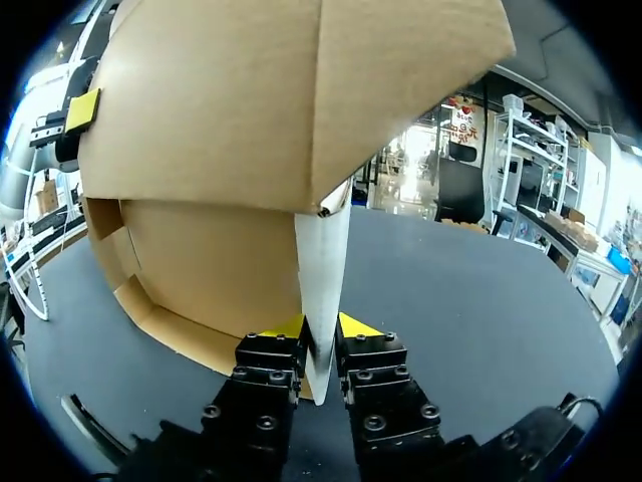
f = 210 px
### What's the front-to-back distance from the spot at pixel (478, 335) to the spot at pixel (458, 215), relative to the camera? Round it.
It's 124 cm farther away.

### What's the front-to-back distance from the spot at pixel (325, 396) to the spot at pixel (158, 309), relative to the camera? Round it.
It's 5 cm farther away.

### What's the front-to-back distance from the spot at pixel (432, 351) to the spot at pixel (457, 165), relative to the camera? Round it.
It's 125 cm farther away.

